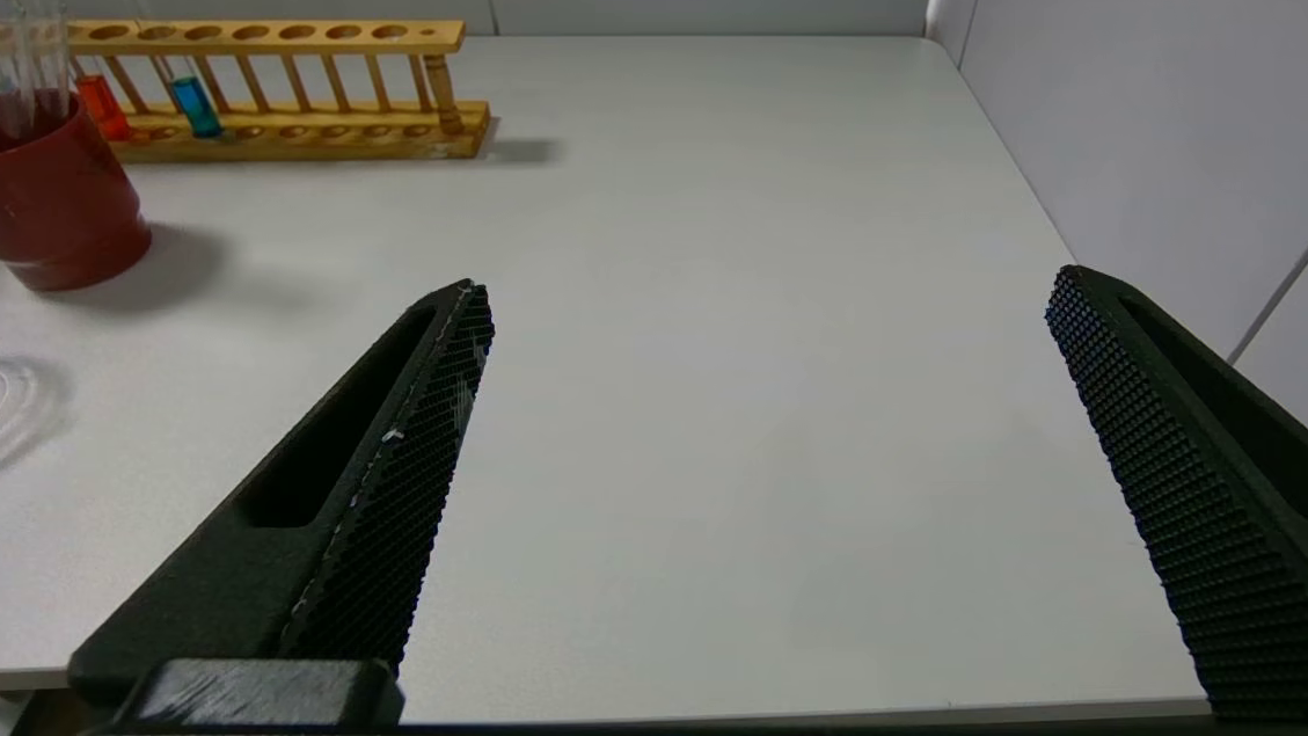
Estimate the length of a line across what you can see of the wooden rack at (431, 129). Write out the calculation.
Actual size ≈ 9.9 cm
Edges: (279, 21), (279, 159)
Size in the image = 159 − 21 = 138 px
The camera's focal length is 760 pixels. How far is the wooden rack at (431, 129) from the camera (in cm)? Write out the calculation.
Depth = focal length × actual size ÷ size in the image = 760 × 9.9 ÷ 138 = 54.5 cm
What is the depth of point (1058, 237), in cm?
55.1
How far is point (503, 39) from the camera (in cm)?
78.6
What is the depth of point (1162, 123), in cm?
44.3
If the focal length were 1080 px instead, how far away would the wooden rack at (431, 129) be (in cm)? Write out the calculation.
Depth = focal length × actual size ÷ size in the image = 1080 × 9.9 ÷ 138 = 77.5 cm
